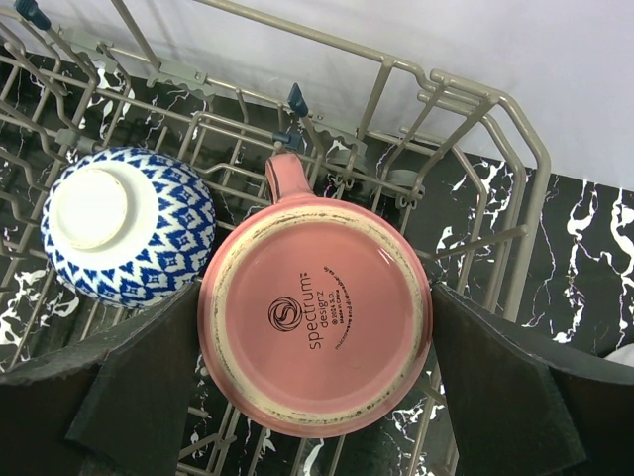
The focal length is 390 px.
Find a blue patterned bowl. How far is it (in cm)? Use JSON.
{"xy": [129, 227], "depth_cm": 23.0}
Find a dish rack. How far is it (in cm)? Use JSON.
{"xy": [446, 91], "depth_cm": 19.0}
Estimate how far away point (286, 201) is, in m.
0.138
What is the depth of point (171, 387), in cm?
11.0
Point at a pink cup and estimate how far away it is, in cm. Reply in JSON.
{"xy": [315, 301], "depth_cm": 14.0}
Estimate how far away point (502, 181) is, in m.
0.344
